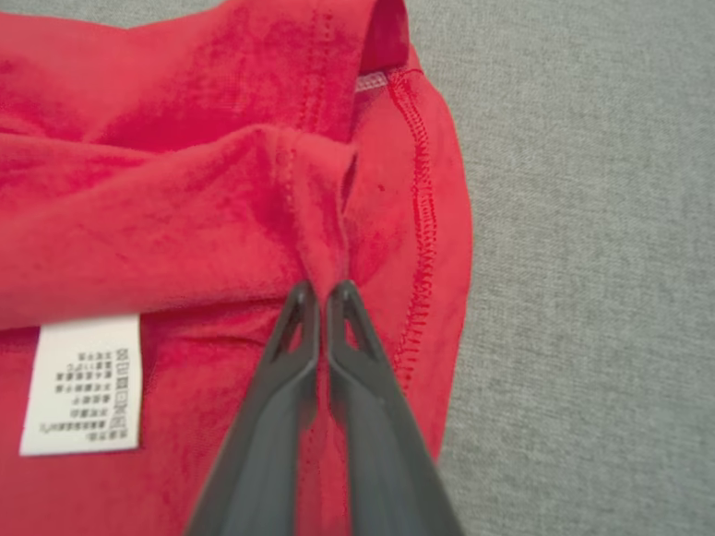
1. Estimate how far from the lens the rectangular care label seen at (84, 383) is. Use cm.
Estimated at 10.4 centimetres.
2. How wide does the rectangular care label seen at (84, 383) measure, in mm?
Maybe 27 millimetres.
